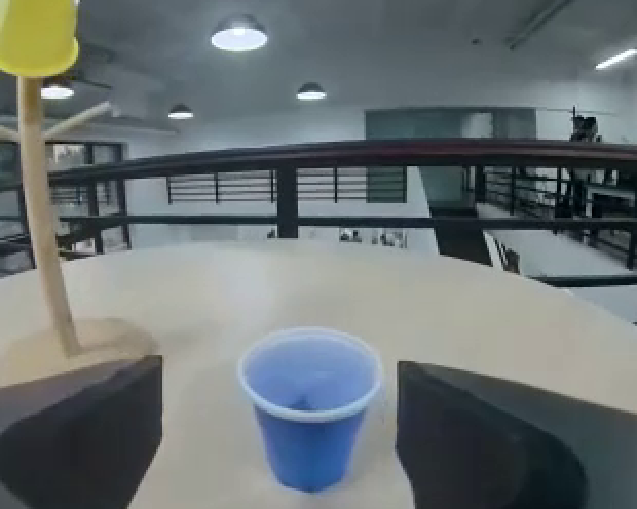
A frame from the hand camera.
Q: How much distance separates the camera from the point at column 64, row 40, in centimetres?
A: 14.5 centimetres.
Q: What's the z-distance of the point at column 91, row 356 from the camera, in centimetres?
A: 24.5 centimetres.
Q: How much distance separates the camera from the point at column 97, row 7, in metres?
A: 2.501 metres.
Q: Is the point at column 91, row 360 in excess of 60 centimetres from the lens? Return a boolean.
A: False
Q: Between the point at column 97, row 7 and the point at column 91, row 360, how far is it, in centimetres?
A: 456.0 centimetres.
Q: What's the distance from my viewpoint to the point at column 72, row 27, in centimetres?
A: 14.7 centimetres.
